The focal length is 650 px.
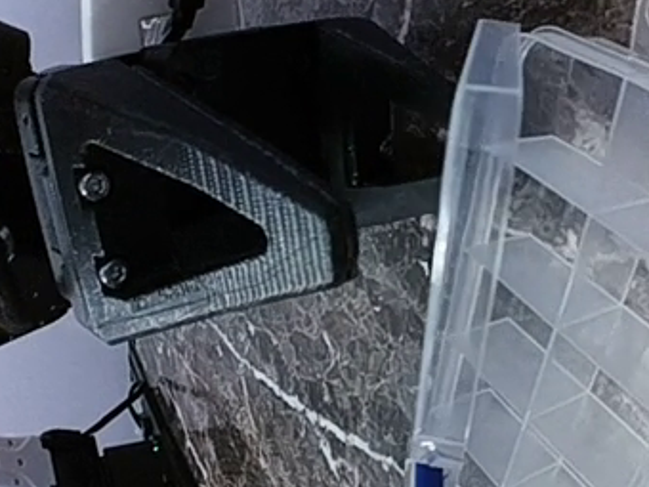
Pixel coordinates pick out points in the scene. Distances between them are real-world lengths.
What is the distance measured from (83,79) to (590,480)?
5.98 inches

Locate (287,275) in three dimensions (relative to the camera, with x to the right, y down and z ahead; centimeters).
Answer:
(-0.7, 0.6, 12.2)

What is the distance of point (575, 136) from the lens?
0.142m

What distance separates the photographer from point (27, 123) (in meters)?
0.150

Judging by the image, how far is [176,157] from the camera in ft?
0.412

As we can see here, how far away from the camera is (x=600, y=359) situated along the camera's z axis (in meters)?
0.141

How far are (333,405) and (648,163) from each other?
0.183 meters

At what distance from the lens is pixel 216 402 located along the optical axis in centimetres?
44.1

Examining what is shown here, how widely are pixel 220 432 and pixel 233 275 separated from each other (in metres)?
0.340

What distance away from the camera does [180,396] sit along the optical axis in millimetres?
548

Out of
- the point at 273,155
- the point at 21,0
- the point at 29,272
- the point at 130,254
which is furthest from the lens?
the point at 21,0

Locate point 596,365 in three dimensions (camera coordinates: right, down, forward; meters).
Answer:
(0.063, 0.029, 0.142)

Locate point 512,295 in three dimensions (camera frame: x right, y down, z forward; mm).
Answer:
(50, 14, 167)

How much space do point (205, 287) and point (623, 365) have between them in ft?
0.309

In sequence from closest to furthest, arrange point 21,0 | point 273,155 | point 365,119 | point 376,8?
point 273,155
point 365,119
point 376,8
point 21,0

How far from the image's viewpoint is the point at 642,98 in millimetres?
123

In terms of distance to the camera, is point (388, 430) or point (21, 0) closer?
point (388, 430)

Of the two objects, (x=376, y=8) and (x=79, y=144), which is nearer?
(x=79, y=144)

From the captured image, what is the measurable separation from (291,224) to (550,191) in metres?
0.071

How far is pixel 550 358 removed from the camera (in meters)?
0.156

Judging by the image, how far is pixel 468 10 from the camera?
172mm

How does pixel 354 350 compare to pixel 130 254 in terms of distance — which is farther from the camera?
pixel 354 350
